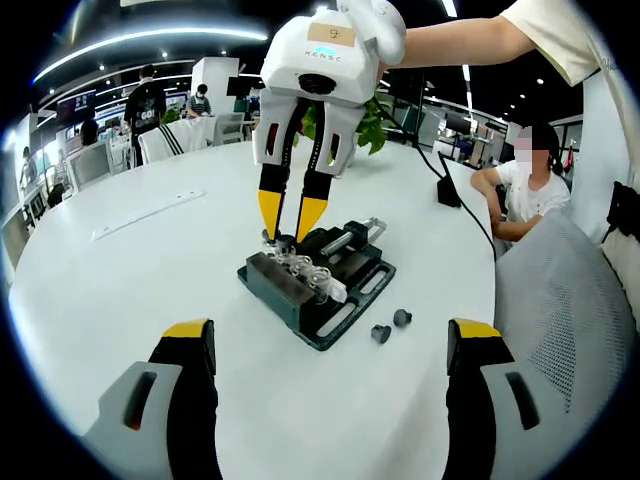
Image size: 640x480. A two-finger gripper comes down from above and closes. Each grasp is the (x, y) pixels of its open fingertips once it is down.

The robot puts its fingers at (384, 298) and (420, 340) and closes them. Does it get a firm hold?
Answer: Yes

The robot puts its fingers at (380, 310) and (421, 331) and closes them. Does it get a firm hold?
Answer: Yes

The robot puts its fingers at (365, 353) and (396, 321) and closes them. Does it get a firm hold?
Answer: No

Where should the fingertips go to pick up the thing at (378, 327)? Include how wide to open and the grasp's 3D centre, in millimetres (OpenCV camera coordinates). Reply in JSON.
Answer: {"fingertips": [[361, 324], [398, 343]], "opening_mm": 41, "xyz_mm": [50, 97, 182]}

